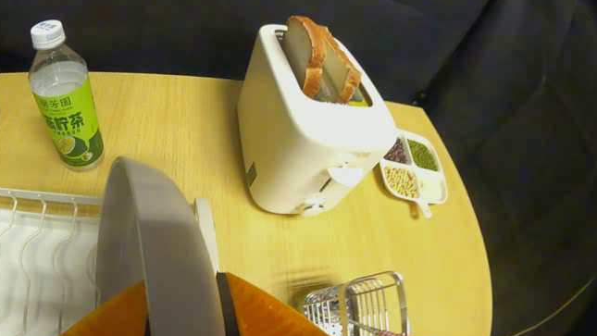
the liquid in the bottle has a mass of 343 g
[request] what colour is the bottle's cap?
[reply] the bottle's cap is white.
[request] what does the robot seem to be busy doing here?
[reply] it seems to be moving a grey plate or dish at the rack.
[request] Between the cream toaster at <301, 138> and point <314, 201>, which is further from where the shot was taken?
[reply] point <314, 201>
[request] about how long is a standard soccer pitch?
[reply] about 105 metres
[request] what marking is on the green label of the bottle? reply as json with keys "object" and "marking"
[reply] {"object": "bottle", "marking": "chinese characters and a picture of a cut citrus fruit"}
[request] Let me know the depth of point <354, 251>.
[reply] 0.389 metres
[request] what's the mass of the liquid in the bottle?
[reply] 343 g
